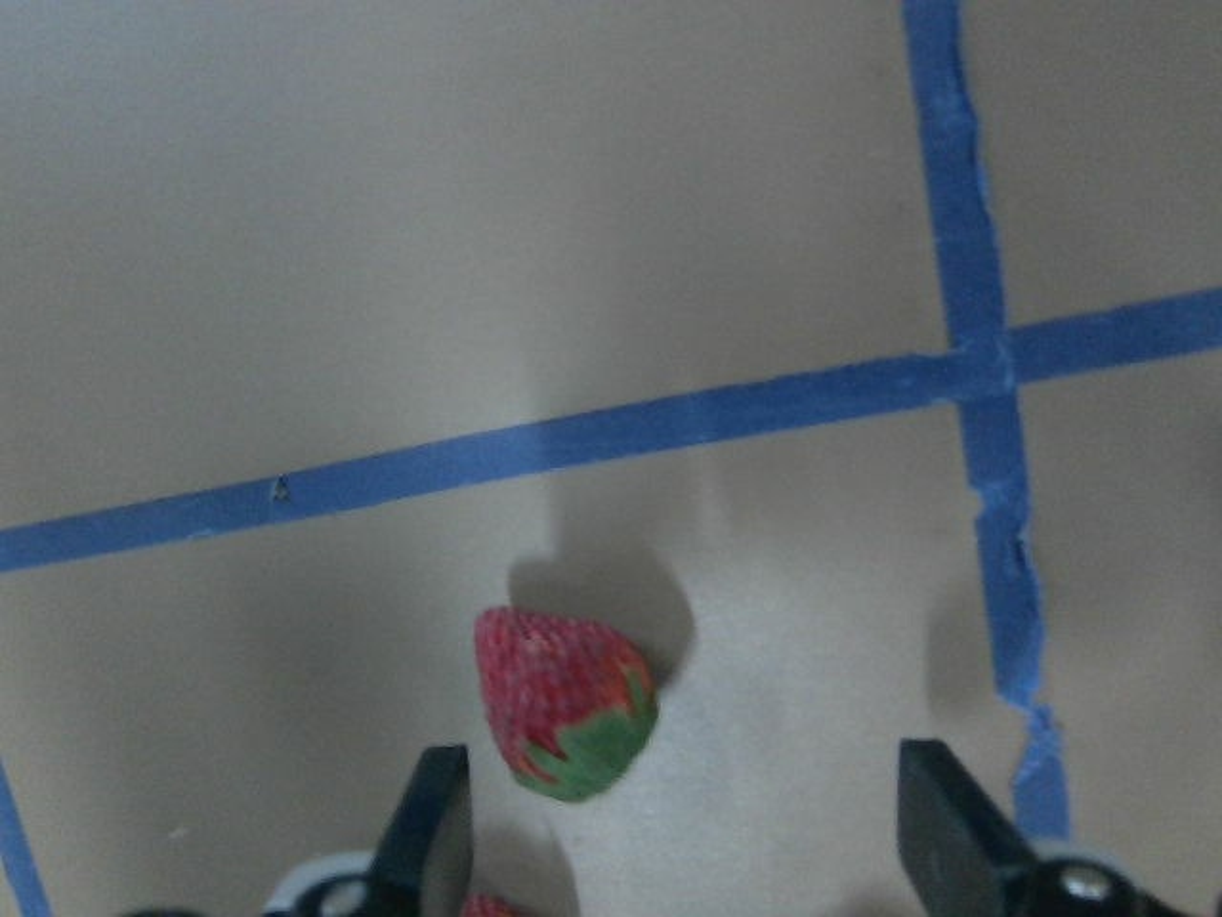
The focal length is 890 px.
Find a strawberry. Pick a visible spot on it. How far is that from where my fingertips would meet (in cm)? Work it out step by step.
Where the fingertips would meet: pixel (681, 781), depth ≈ 16.0 cm
Strawberry: pixel (566, 686), depth ≈ 15.0 cm
Forward = object depth - fingertip depth = 15.0 - 16.0 = -1.0 cm
Right of the fingertips ≈ -2.0 cm
Down from the fingertips ≈ -2.0 cm
Total distance = sqrt(forward^2 + right^2 + down^2) = sqrt((-1.0)^2 + (-2.0)^2 + (-2.0)^2) = 3.0 cm
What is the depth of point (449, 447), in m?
0.175
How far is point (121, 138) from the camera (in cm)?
17.9
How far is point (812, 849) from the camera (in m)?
0.175
